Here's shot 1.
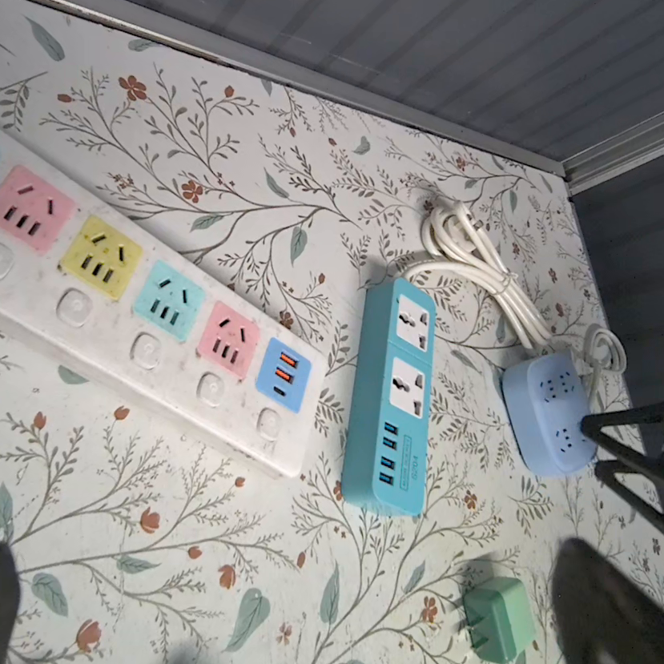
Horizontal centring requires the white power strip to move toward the right.
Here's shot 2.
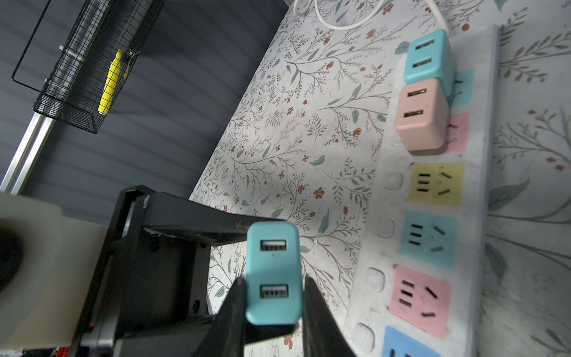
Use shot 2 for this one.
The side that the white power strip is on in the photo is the right.
